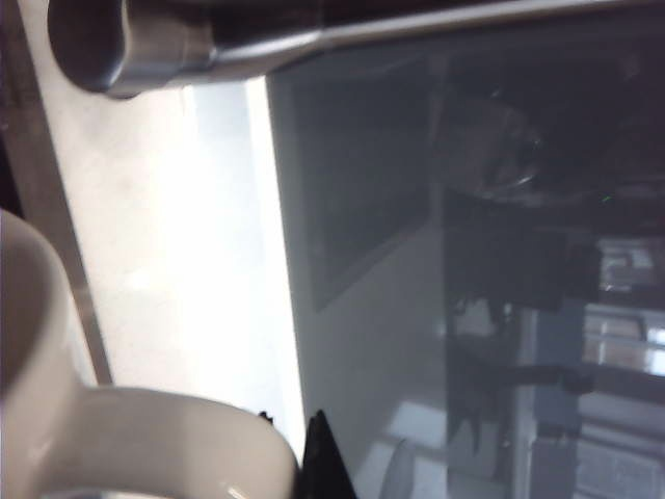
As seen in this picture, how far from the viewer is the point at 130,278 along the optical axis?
0.296 metres

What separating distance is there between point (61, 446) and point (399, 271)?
269mm

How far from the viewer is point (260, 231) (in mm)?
337

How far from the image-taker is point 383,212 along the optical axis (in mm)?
309

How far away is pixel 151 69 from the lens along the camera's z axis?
7.72 inches

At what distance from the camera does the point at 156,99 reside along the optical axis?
0.995ft

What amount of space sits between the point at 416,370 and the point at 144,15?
274 mm

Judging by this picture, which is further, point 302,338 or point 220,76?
point 302,338

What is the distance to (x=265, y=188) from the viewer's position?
330mm

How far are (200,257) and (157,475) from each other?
0.976ft

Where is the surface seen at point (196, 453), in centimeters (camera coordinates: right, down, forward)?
(-2.0, 2.9, 6.6)

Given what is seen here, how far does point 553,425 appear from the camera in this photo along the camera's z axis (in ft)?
1.020

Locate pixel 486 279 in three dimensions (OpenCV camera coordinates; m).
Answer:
(0.092, 0.019, 0.295)

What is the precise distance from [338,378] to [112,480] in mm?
329

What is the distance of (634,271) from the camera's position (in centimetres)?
25.6

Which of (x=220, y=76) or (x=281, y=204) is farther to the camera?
(x=281, y=204)

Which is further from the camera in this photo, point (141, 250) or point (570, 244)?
point (141, 250)
